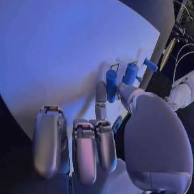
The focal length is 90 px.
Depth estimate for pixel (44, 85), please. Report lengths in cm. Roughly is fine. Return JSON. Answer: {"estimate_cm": 8}
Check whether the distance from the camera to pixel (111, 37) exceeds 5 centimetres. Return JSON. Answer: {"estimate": true}
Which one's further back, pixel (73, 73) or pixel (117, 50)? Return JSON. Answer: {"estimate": "pixel (117, 50)"}
